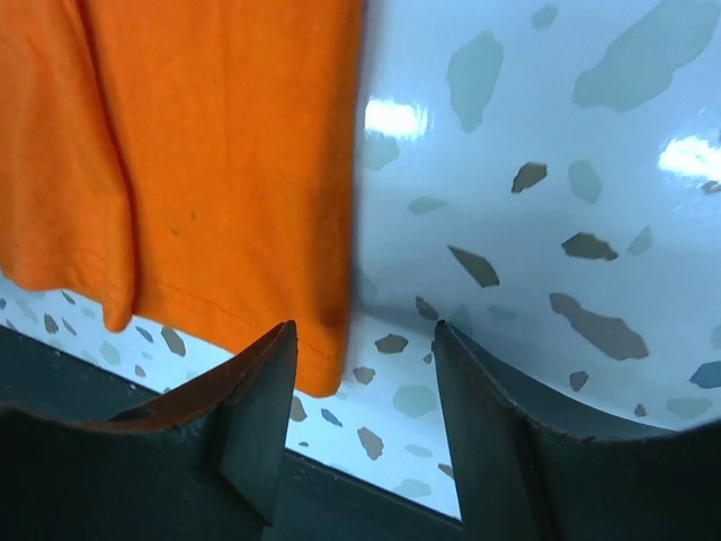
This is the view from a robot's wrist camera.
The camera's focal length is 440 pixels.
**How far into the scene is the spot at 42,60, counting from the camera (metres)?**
0.158

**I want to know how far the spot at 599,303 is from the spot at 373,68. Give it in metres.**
0.089

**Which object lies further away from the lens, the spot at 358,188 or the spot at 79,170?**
spot at 79,170

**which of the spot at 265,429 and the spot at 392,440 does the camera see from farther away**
spot at 392,440

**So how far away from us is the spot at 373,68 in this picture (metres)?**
0.116

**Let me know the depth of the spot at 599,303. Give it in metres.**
0.123

